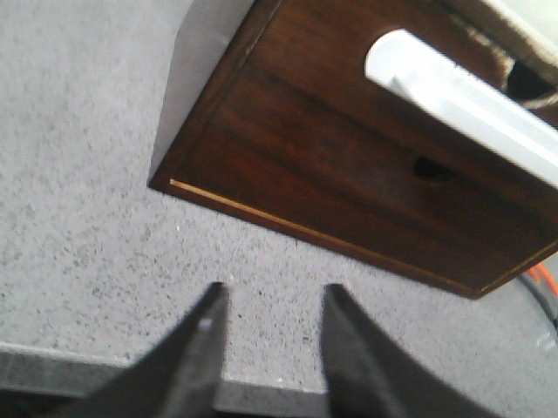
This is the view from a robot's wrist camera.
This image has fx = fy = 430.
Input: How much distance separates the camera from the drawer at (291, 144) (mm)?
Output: approx. 286 millimeters
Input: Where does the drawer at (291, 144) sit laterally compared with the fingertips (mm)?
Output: 11 millimeters to the right
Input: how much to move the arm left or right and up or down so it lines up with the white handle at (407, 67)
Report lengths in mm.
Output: 76 millimeters to the right; 52 millimeters up
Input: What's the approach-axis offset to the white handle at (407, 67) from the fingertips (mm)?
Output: approx. 160 millimeters
